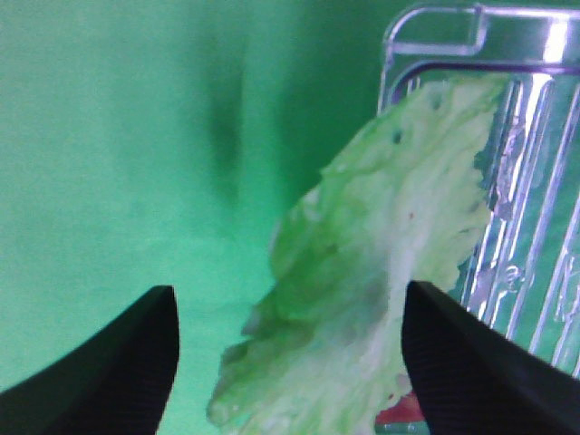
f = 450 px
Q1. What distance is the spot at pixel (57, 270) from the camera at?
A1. around 18.7 centimetres

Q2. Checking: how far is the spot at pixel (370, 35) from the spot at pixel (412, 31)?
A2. around 1.4 centimetres

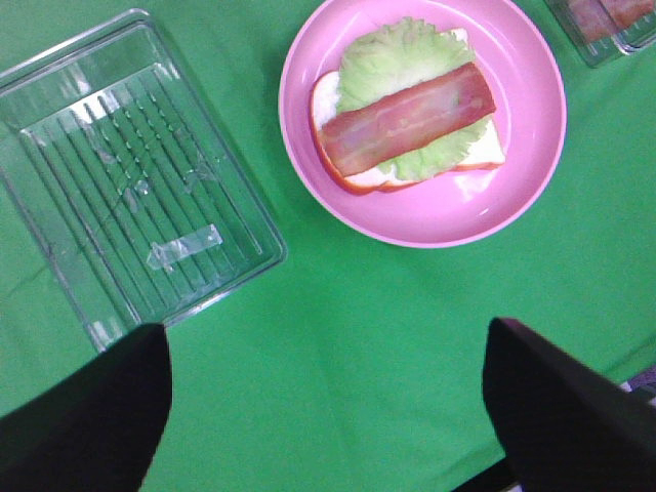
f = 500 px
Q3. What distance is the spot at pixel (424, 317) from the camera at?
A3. around 38.2 centimetres

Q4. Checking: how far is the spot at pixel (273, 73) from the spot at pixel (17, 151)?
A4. around 19.4 centimetres

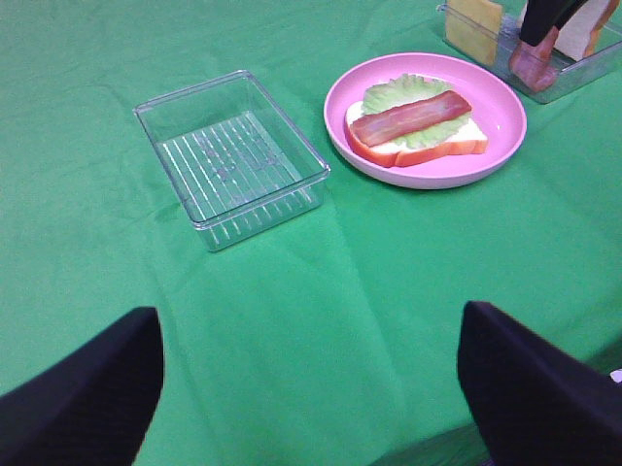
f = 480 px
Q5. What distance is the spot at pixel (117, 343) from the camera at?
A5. around 9.6 centimetres

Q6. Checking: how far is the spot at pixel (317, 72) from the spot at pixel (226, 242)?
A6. around 28.9 centimetres

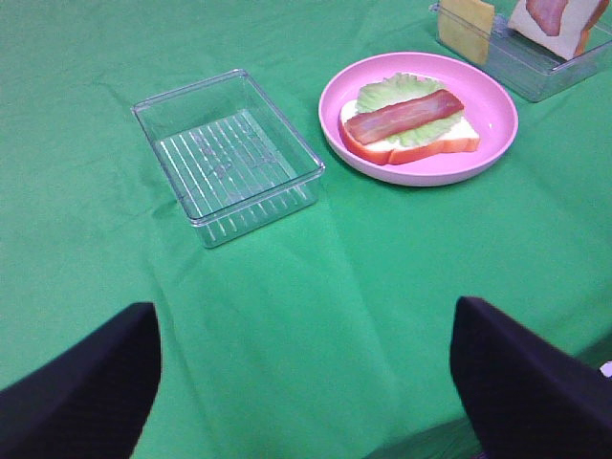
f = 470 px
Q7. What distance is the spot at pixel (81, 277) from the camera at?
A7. around 42.2 centimetres

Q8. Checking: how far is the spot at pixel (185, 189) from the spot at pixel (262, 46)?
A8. around 27.9 centimetres

